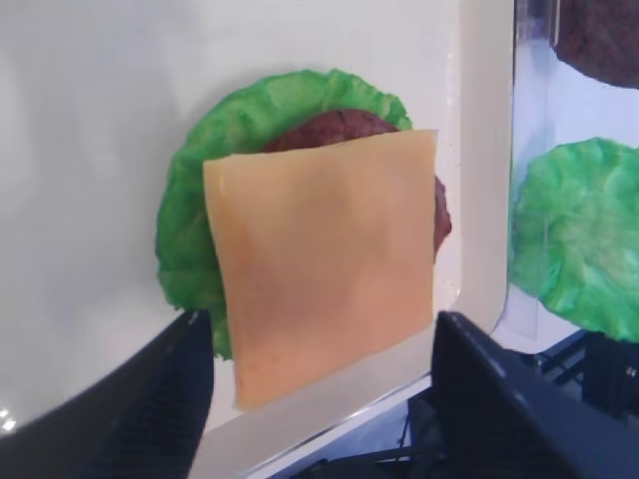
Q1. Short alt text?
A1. Cheese slice stacked on patty and lettuce

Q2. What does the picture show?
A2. A square orange cheese slice lies on a dark brown patty and green lettuce on a pale surface, with two blurry dark gripper fingers in front and more lettuce and another brown piece at the right.

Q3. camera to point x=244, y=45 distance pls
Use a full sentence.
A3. Relative to the camera, point x=244, y=45 sits at a depth of 7.2 inches.

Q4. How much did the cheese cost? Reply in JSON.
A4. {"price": null, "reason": "can't tell from the photo"}

